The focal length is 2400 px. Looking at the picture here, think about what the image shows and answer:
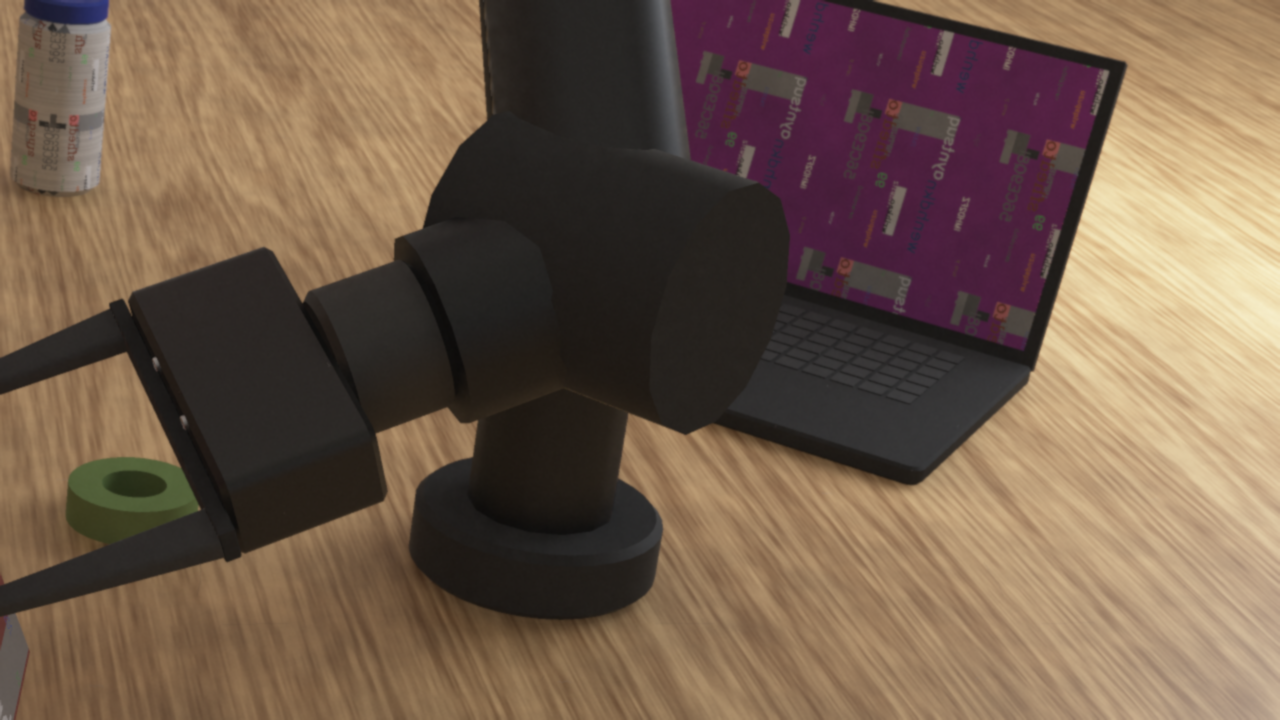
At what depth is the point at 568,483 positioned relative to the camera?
1.168 meters

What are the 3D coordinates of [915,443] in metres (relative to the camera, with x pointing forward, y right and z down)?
(1.427, 0.164, 0.050)

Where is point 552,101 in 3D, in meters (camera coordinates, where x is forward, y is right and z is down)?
(0.893, -0.033, -0.096)

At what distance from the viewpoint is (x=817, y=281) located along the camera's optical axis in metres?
1.641

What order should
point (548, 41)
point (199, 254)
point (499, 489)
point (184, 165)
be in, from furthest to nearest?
point (184, 165), point (199, 254), point (499, 489), point (548, 41)

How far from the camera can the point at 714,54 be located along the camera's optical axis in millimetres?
1681

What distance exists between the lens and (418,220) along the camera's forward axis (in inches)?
67.69

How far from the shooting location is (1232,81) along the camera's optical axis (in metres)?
2.595

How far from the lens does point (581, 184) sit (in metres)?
0.862

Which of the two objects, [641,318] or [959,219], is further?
[959,219]

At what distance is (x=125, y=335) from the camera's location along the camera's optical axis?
0.881 meters

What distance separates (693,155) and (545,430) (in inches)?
22.01

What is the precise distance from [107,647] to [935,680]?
395mm

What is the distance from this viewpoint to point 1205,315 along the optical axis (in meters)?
1.791

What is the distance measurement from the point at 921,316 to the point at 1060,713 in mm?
498

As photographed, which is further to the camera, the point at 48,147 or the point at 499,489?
the point at 48,147

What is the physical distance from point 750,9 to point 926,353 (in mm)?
282
